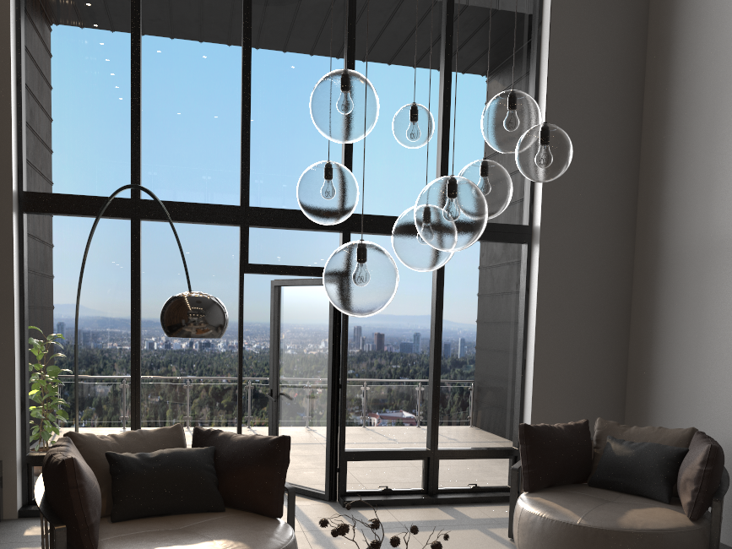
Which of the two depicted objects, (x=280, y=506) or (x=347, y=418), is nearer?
(x=280, y=506)

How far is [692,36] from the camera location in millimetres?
6341

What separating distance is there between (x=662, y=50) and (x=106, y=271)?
509cm

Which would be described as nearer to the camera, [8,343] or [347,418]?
[8,343]

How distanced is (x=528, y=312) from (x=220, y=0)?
369cm

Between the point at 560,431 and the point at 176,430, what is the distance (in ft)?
9.18

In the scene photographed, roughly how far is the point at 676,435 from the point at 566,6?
3831 mm

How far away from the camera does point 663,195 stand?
6.52 m

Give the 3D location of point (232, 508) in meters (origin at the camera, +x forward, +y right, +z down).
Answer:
(4.51, -0.84, 1.46)

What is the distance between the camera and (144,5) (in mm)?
6294

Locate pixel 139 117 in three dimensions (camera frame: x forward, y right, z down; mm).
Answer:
(6125, -1778, -1210)

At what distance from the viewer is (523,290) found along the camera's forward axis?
681 cm

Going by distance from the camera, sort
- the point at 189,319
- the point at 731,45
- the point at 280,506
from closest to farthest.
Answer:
the point at 189,319
the point at 280,506
the point at 731,45

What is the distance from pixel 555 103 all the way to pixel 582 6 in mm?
870

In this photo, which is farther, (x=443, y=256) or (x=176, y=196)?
(x=176, y=196)

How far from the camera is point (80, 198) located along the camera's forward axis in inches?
236

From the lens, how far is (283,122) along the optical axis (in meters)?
6.48

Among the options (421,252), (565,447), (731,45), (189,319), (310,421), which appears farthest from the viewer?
(310,421)

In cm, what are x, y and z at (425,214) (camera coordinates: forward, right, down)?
(236, 19, -18)

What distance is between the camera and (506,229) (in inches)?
266

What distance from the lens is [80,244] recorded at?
6063 mm

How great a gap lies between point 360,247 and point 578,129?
503 centimetres

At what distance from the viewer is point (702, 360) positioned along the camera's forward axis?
5790 millimetres
